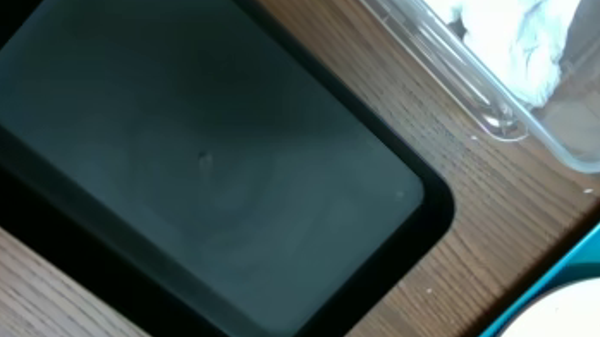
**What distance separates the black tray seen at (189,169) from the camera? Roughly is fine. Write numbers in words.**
Thirty-six centimetres

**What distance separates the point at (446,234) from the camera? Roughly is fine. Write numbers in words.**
Thirty-seven centimetres

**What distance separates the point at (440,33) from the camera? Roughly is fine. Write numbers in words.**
Thirty-four centimetres

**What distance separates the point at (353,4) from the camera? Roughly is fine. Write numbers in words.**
Thirty-four centimetres

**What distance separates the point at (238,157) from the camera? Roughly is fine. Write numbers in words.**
Thirty-six centimetres

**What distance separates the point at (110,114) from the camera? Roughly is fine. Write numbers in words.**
Thirty-five centimetres

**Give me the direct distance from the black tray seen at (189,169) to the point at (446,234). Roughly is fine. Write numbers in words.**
Seventeen centimetres

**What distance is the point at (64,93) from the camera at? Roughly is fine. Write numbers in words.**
Thirty-five centimetres

